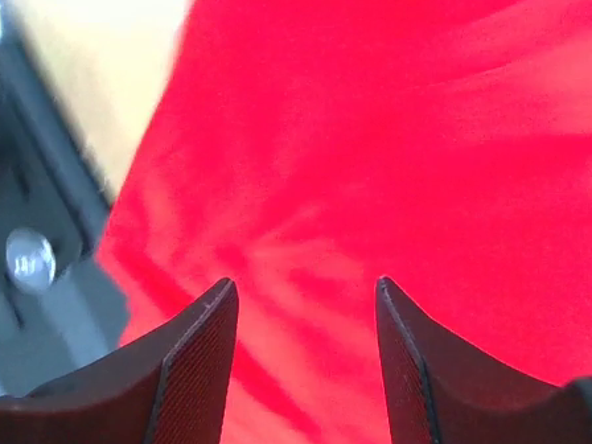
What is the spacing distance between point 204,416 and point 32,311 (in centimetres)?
20.6

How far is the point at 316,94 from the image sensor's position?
7.61 inches

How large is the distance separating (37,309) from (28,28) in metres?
0.139

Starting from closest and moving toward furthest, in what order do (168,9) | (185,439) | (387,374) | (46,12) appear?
(185,439) → (387,374) → (168,9) → (46,12)

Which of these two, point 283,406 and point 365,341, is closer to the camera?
point 365,341

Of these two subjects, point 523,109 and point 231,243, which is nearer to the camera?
point 523,109

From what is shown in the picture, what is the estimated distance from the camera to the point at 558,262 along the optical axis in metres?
0.176

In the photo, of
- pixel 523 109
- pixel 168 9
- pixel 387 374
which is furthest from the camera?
pixel 168 9

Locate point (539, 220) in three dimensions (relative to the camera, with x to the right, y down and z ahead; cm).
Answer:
(8.4, -0.1, 17.4)

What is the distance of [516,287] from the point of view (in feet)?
0.600

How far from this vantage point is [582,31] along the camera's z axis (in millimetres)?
157

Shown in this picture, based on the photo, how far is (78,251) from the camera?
252 mm

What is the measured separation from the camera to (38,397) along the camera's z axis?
2.80 inches

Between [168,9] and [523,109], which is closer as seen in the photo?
[523,109]

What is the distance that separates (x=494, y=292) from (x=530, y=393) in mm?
128

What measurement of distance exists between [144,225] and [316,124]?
95 millimetres

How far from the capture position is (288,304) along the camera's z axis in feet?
0.723

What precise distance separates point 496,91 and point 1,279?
0.846 feet

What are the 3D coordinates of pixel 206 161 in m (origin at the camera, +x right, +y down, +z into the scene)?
(-0.037, -0.025, 0.218)

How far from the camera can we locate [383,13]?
177mm

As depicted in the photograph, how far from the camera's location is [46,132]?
24.1cm

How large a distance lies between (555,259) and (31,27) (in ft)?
0.784

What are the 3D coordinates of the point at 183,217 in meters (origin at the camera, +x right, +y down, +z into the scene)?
(-0.049, -0.002, 0.229)
